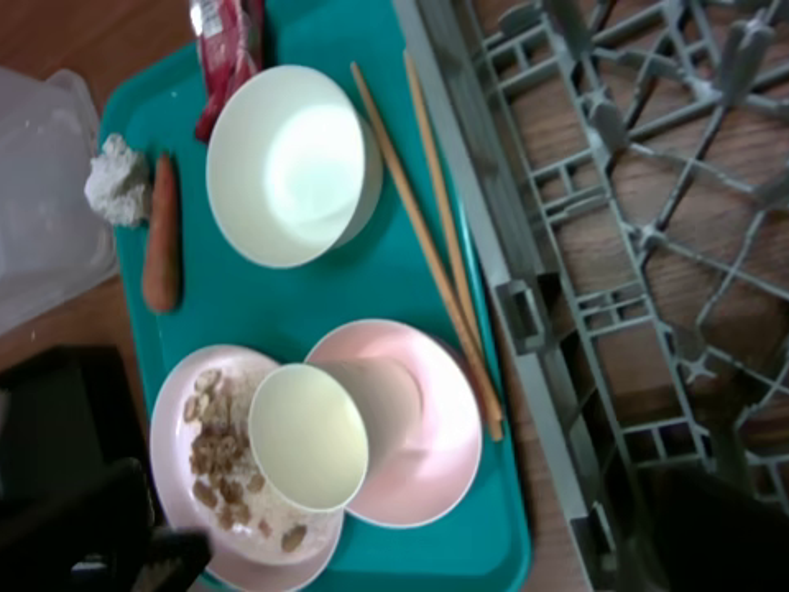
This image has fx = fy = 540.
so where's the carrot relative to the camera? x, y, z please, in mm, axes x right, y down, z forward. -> -183, -15, 410
